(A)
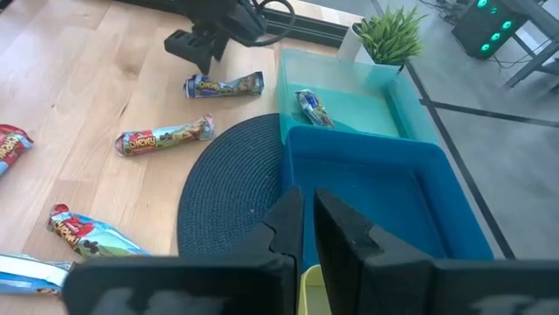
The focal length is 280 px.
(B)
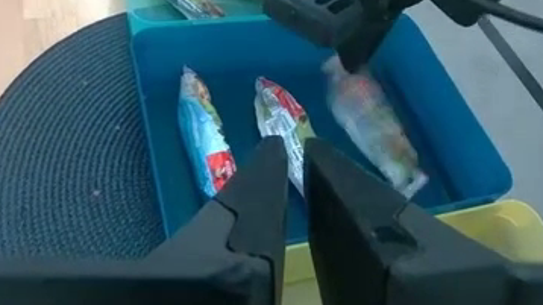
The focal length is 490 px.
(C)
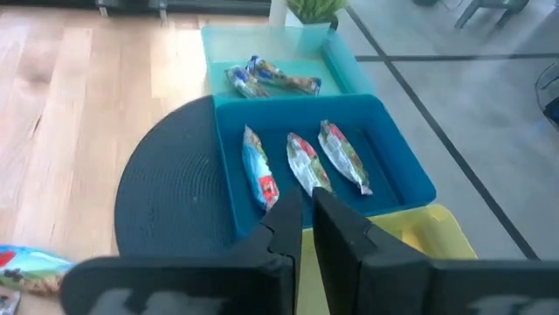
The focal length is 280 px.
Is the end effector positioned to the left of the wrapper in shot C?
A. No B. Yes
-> B. Yes
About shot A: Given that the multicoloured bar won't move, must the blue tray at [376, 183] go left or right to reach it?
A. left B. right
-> A. left
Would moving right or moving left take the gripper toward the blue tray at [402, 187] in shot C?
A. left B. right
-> B. right
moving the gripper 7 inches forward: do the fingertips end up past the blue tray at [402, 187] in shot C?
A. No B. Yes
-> A. No
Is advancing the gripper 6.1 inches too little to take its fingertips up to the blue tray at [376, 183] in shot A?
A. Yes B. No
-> A. Yes
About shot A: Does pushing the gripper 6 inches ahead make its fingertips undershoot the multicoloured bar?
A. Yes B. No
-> A. Yes
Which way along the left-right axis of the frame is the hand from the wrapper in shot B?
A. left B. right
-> B. right
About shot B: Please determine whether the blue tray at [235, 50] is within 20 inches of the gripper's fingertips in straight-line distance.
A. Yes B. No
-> A. Yes
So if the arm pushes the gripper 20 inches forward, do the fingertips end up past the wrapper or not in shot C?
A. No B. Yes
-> B. Yes
